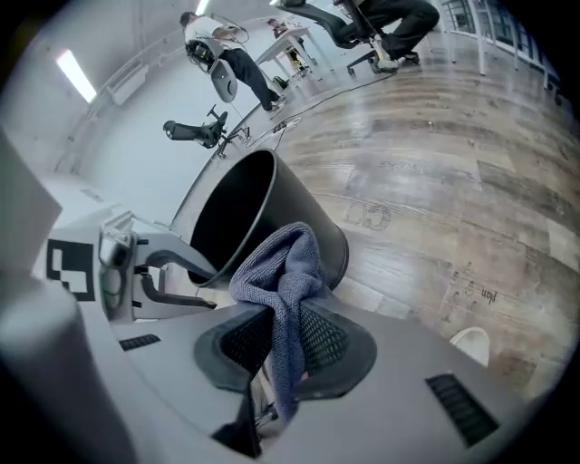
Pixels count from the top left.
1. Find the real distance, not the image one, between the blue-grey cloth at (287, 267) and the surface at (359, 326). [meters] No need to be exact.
Close to 0.06 m.
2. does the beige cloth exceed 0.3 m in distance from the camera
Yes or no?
I don't see the beige cloth anywhere in the frame.
